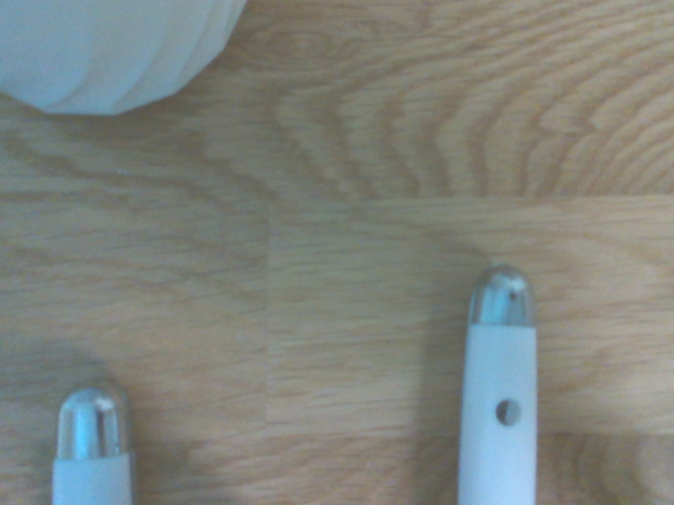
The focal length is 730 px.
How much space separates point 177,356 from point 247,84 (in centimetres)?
6.2

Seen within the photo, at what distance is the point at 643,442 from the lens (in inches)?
6.25

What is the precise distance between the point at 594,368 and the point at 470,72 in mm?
71

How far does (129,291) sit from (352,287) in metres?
0.05

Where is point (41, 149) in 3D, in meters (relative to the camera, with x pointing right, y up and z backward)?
(-0.064, 0.023, -0.161)

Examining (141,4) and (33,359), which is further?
(33,359)

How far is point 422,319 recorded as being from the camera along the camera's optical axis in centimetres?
16.0

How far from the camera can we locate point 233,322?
0.522ft

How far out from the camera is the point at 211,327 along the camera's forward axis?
0.521 ft

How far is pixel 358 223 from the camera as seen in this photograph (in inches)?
6.35

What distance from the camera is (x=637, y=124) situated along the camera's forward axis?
6.48 inches

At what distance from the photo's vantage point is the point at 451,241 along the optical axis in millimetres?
161

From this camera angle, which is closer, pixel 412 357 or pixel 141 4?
pixel 141 4

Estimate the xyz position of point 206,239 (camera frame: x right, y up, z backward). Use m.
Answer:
(-0.028, 0.003, -0.160)

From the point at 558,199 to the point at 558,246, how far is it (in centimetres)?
1.0

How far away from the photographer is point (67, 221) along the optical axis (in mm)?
160

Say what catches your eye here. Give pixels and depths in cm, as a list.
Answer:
- cup (100, 28): 10.9 cm

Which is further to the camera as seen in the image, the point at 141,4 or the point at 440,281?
the point at 440,281
